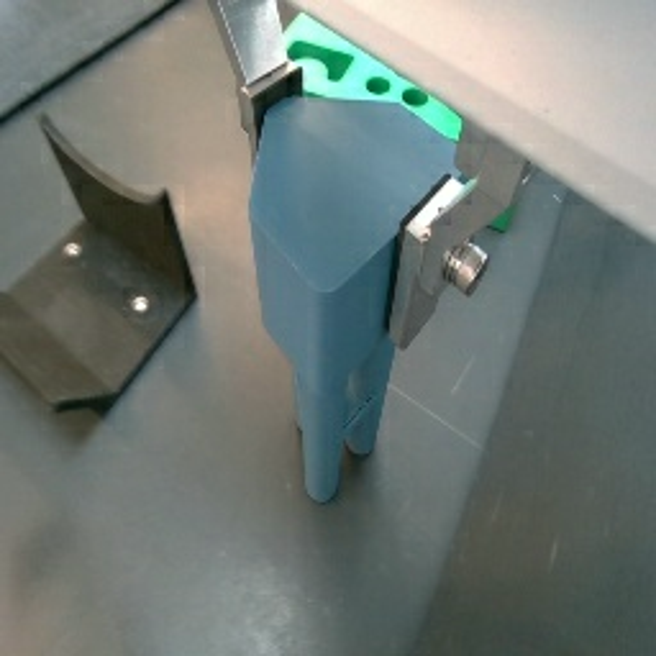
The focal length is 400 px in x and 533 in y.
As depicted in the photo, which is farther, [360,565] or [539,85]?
[360,565]

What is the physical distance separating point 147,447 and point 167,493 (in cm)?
2.7

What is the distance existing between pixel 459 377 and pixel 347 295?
0.171m

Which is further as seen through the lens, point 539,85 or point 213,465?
point 213,465

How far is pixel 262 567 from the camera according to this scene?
21.0 centimetres

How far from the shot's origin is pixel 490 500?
0.204 m

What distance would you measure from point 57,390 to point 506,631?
0.242m

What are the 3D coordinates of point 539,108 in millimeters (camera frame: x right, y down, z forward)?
(35, -27, 64)

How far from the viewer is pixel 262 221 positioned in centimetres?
11.6

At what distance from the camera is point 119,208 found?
27.2cm

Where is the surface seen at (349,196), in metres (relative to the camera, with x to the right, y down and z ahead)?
(0.009, -0.030, 0.121)

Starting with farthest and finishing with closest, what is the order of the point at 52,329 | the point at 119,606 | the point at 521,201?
the point at 521,201 > the point at 52,329 > the point at 119,606

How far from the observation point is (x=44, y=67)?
41.7cm

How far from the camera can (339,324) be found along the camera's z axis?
0.119 m

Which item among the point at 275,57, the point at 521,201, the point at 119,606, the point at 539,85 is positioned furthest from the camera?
the point at 521,201

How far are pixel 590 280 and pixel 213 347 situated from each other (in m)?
0.246

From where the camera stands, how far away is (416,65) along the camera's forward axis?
77 millimetres

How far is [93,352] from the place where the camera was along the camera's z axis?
0.264 m

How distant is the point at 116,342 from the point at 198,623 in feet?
0.481

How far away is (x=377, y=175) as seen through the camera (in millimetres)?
125

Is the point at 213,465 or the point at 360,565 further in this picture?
the point at 213,465

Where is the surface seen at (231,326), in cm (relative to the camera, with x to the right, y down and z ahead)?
(-6.2, -0.1, 28.0)

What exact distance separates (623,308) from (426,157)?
16.4 cm
